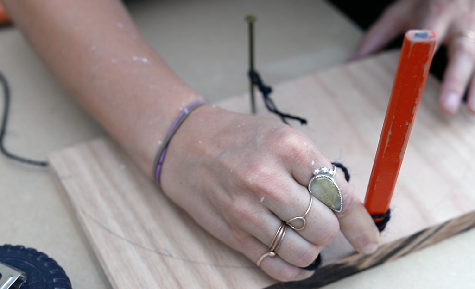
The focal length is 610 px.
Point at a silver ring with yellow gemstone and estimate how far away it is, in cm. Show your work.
Position in the image: (326, 188)
Edge pixels: (317, 169), (338, 212)
Size in pixels = sqrt((338 - 317)^2 + (212 - 169)^2) = 48 px
Actual size: about 3.2 cm
Depth = focal length * actual size / size in pixels = 610 * 3.2 / 48 = 40.7 cm
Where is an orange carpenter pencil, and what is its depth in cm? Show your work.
Position in the image: (400, 118)
Edge pixels: (376, 220), (422, 31)
Size in pixels = sqrt((422 - 376)^2 + (220 - 31)^2) = 195 px
Actual size: about 11.6 cm
Depth = focal length * actual size / size in pixels = 610 * 11.6 / 195 = 36.3 cm
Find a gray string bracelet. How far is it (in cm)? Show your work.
Position in the image: (170, 135)
Edge pixels: (153, 173), (196, 100)
Size in pixels = sqrt((196 - 153)^2 + (173 - 100)^2) = 85 px
Actual size: about 6.7 cm
Depth = focal length * actual size / size in pixels = 610 * 6.7 / 85 = 48.1 cm
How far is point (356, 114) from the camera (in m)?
0.56
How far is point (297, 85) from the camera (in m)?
0.59
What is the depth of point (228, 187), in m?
0.43
